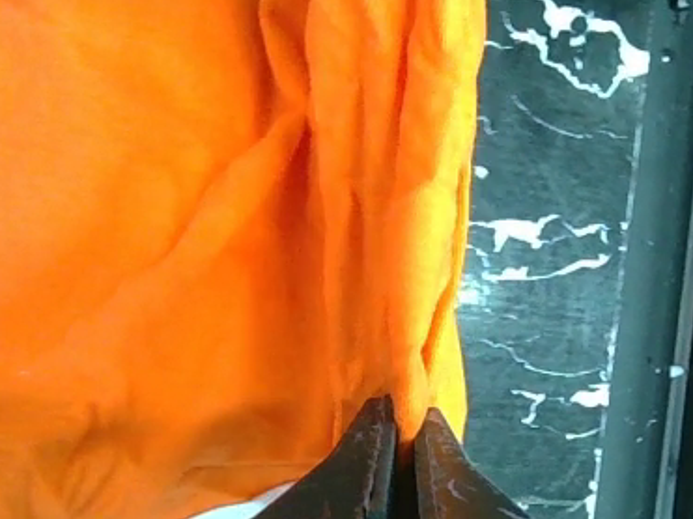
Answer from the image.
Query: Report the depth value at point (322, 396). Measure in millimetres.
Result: 163 mm
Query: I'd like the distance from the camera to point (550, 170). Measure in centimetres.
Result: 21.4 cm
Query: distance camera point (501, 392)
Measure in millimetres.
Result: 206 mm
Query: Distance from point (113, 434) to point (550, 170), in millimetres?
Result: 139 mm
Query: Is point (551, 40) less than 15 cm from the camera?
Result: No
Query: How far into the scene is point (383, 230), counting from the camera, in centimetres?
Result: 12.6 cm
